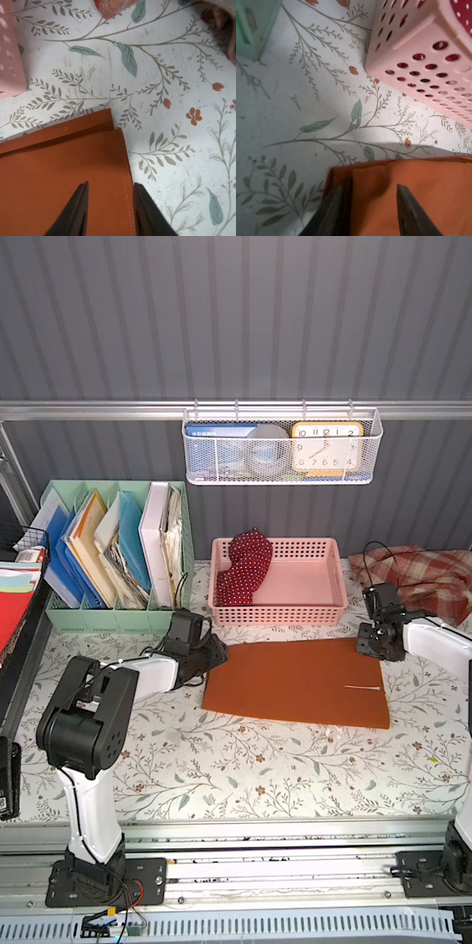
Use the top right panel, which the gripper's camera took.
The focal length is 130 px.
Ignoring left-right and up-down, how far ahead of the fingers along the approach axis is the polka-dot skirt @ (470, 14)?
(A) 6.6 cm
(B) 0.8 cm
(C) 1.6 cm
(D) 3.3 cm

(A) 6.6 cm

Along the approach direction, how far is the cloth @ (435, 194) past the fingertips?
(A) 2.9 cm
(B) 4.7 cm
(C) 7.6 cm
(D) 12.2 cm

(B) 4.7 cm

Before approaching the polka-dot skirt @ (470, 14), how far must I move horizontally and vertically to be lined up?
(A) left: 8.1 cm, then up: 10.9 cm
(B) left: 8.1 cm, then down: 10.9 cm
(C) right: 8.1 cm, then up: 10.9 cm
(D) right: 8.1 cm, then down: 10.9 cm

(C) right: 8.1 cm, then up: 10.9 cm

